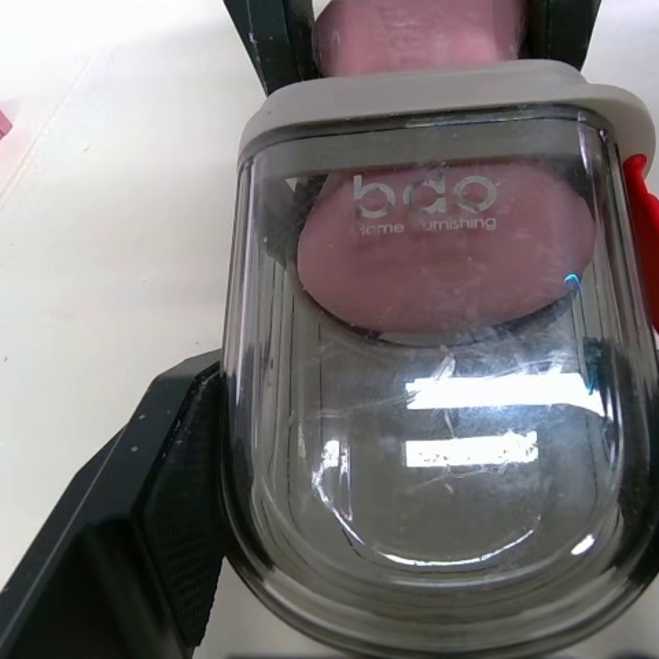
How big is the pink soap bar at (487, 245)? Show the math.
Real size ≈ 4.6 cm
Edge pixels: (297, 260), (593, 238)
Apparent size = √((593 - 297)² + (260 - 238)²) = 297 px
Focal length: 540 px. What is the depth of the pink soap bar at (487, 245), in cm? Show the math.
Depth = focal length · real size / apparent size = 540 · 4.6 / 297 = 8.4 cm
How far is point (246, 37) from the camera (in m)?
0.106
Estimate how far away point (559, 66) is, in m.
0.089
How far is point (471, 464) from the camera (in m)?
0.073
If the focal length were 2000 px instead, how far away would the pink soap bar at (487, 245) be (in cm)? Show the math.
Depth = focal length · real size / apparent size = 2000 · 4.6 / 297 = 31.0 cm
